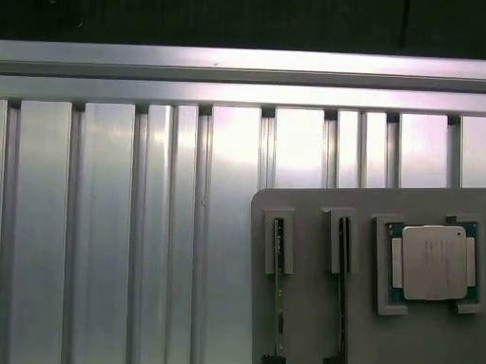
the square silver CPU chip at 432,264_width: 37 mm
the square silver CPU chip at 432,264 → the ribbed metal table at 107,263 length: 195 mm
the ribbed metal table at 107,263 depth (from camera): 230 mm
